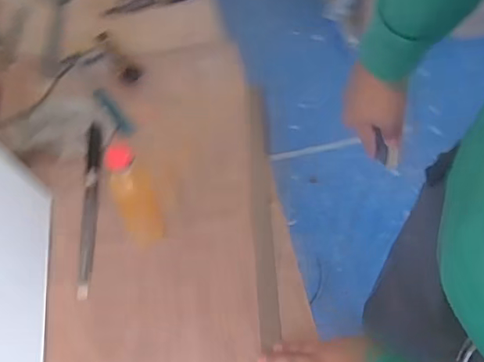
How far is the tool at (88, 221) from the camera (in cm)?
80.5
